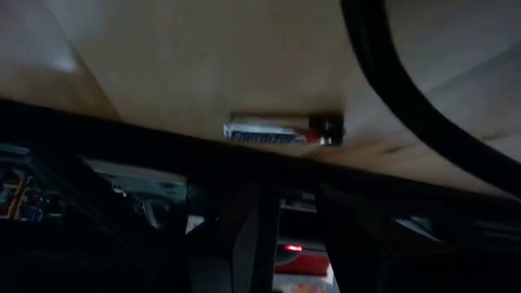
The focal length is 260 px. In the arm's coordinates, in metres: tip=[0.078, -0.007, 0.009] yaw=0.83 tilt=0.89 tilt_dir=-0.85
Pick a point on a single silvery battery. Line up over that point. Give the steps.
Single silvery battery: pixel (281, 130)
Going straight down, the gripper lands at: (292, 138)
Offset right in the image ≈ -0.005 m
Offset up in the image ≈ 0.017 m
Image right, in the arm's axes = (cos(yaw), sin(yaw)) = (cos(0.83), sin(0.83)) = (0.675, 0.738)
Image up, in the arm's axes = (-sin(yaw), cos(yaw)) = (-0.738, 0.675)
Move = offset right * image right + offset up * image up = -0.005 * (0.675, 0.738) + 0.017 * (-0.738, 0.675) = (-0.016, 0.008) m
New position = tip + move = (0.078, -0.007) + (-0.016, 0.008) = (0.062, 0.001) m
Distance to move = sqrt((-0.016)^2 + 0.008^2) = 0.018 m
Lined up already (within 0.02 m)? 0.018 < 0.02, so yes
